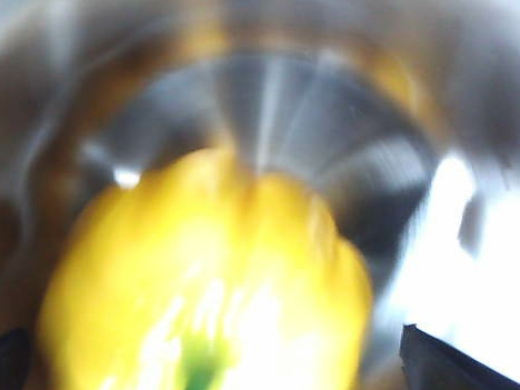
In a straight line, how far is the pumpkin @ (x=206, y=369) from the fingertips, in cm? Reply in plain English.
2 cm away.
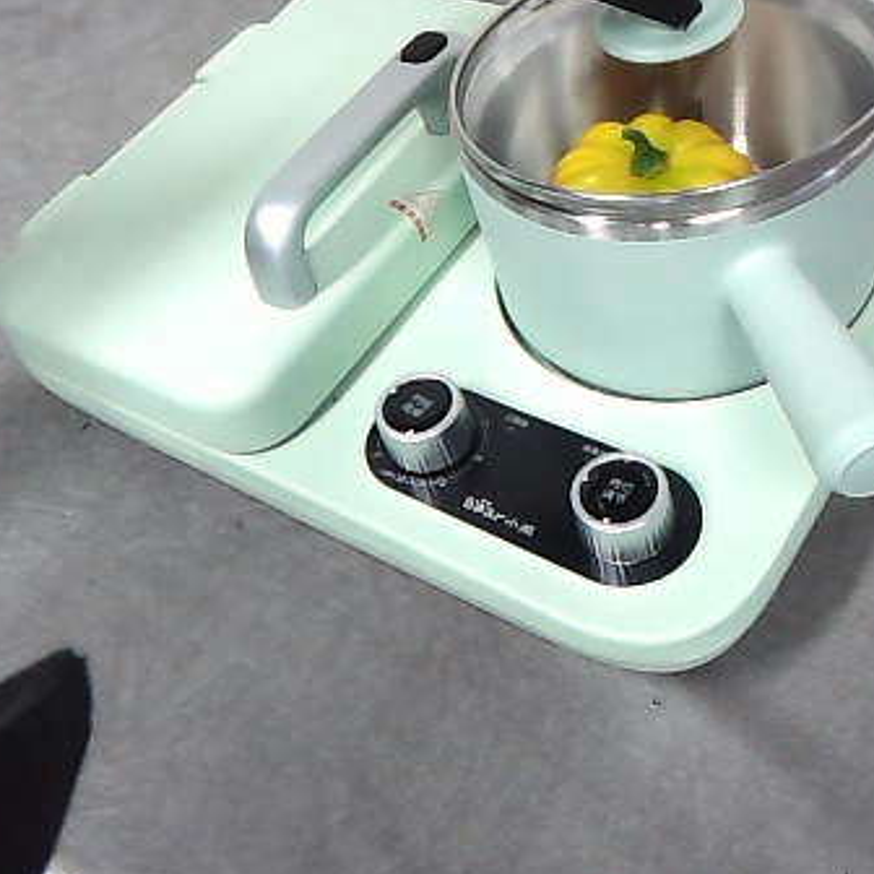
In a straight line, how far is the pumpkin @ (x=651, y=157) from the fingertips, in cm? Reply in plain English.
30 cm away.
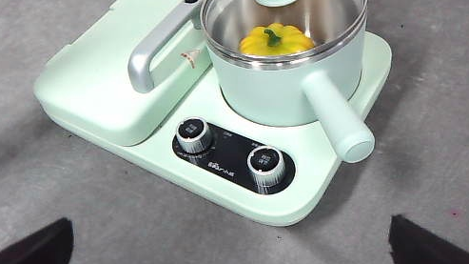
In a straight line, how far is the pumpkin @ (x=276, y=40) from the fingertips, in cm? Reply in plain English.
30 cm away.
